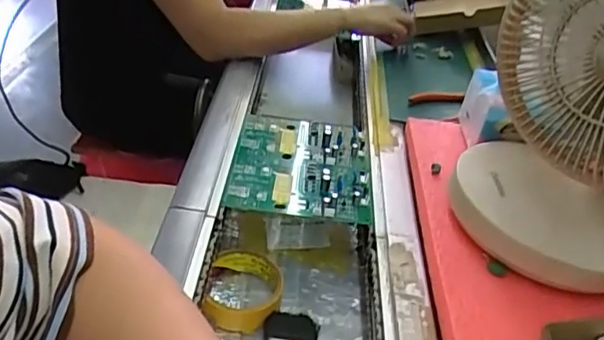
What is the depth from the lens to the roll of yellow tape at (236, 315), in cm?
59.6
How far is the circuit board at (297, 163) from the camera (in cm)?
67.4
